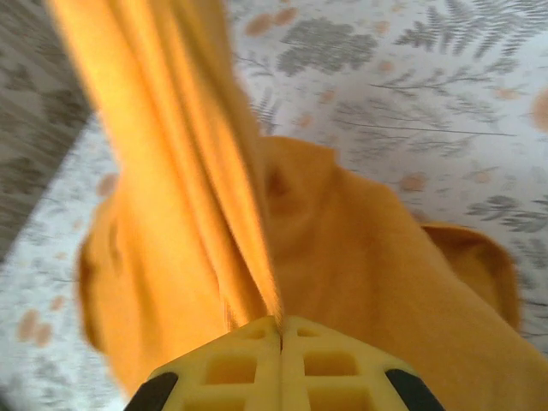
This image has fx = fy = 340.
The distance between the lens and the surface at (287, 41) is 0.415 m.
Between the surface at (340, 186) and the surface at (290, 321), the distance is 0.179 m.
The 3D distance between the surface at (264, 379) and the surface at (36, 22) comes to 0.705 m.
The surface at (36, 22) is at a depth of 0.543 m.
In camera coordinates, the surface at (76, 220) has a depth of 0.465 m.
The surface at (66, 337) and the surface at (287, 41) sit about 0.440 m from each other.
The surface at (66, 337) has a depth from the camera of 0.380 m.
